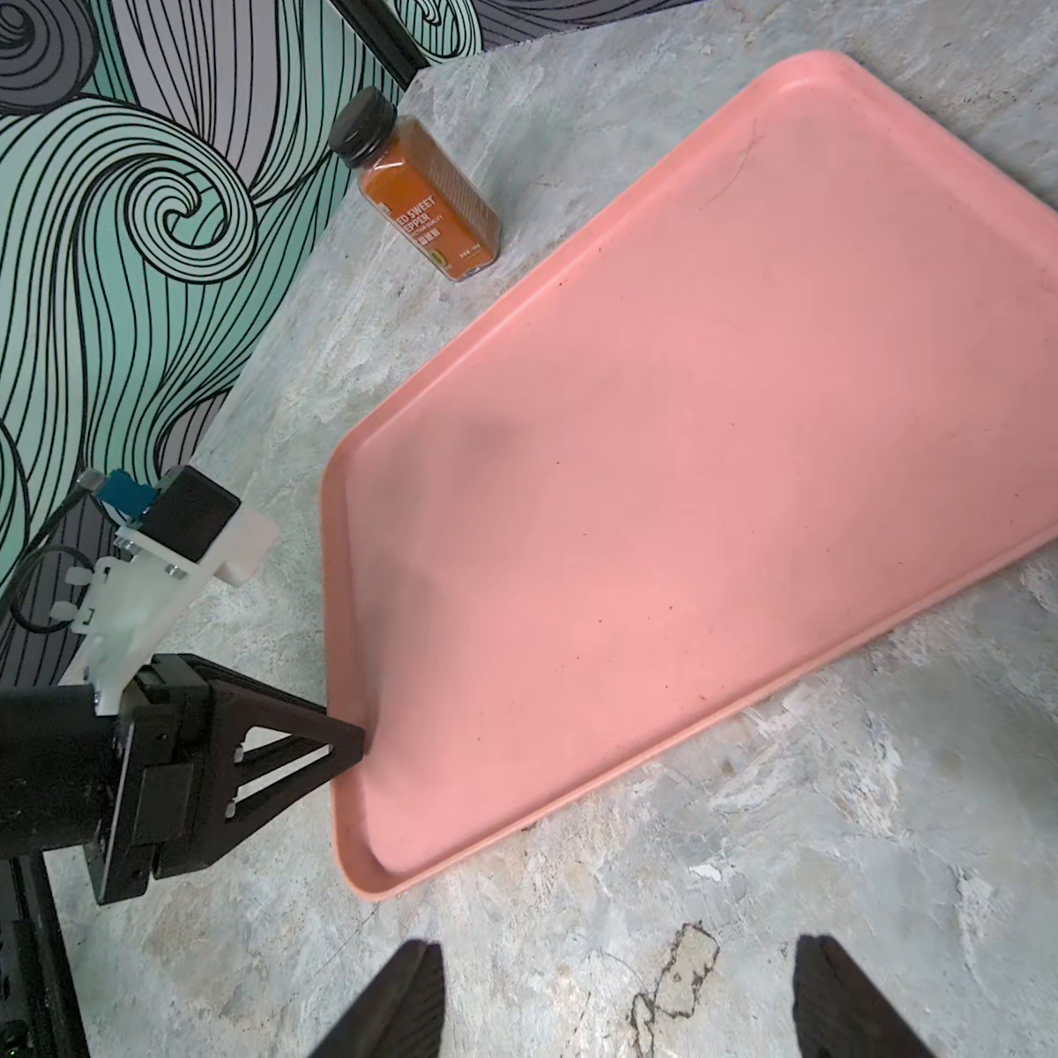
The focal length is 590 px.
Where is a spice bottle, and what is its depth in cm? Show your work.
Position in the image: (431, 198)
Edge pixels: (383, 212), (449, 158)
Span in the image = sqrt((449 - 383)^2 + (212 - 158)^2) = 85 px
Actual span ≈ 5.3 cm
Distance = focal length * actual span / span in the image = 590 * 5.3 / 85 = 36.8 cm
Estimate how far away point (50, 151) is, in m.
0.476
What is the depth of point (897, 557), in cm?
20.8
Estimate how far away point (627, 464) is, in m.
0.277
